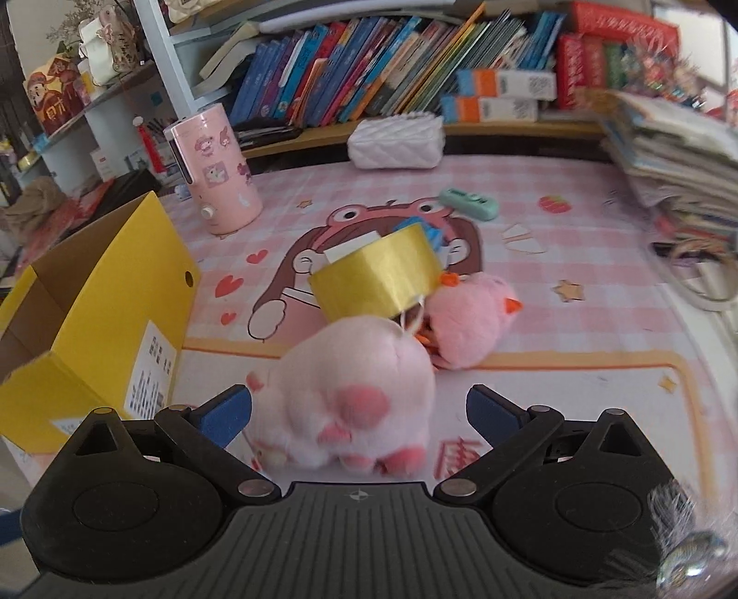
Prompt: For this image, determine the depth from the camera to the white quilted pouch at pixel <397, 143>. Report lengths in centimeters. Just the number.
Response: 39.7

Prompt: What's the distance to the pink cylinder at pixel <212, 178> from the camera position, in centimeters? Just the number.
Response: 36.7

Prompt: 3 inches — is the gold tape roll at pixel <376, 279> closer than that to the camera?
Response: No

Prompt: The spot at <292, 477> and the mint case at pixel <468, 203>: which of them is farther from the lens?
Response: mint case at pixel <468, 203>

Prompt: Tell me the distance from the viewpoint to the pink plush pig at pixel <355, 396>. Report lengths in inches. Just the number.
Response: 5.3

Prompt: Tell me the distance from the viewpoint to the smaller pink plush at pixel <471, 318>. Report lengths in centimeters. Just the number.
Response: 18.7

